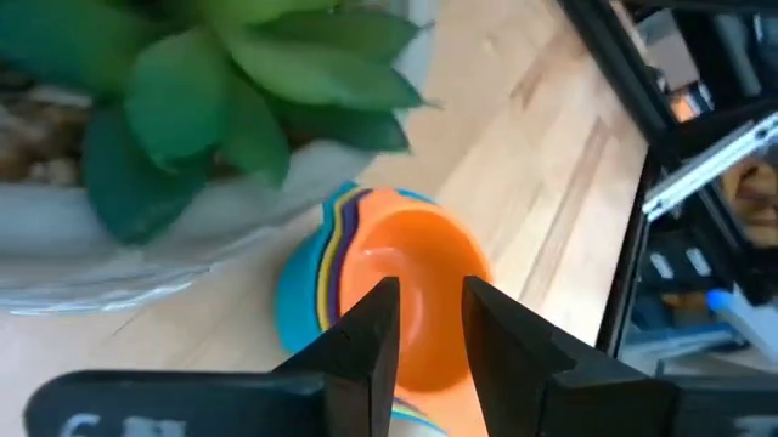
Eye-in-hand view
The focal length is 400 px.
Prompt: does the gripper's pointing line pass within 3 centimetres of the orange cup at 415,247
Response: Yes

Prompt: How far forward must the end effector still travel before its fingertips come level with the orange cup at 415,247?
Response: ~70 millimetres

